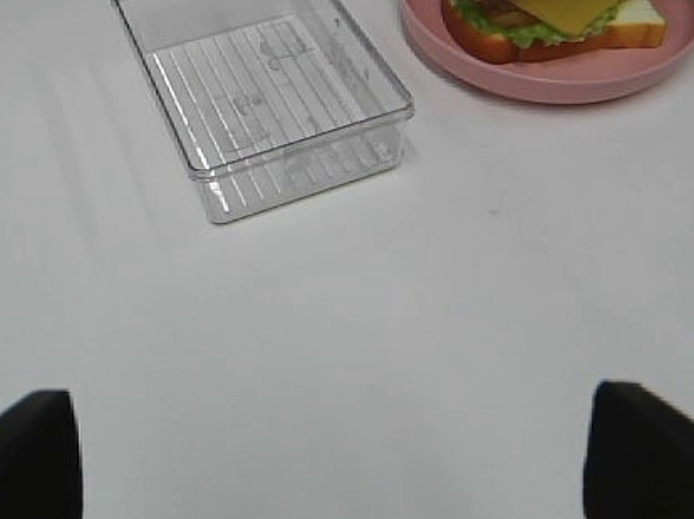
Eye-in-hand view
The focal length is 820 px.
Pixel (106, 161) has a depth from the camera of 50.5 cm.
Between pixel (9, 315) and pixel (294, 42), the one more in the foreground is pixel (9, 315).
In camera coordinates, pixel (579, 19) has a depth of 53.8 cm.
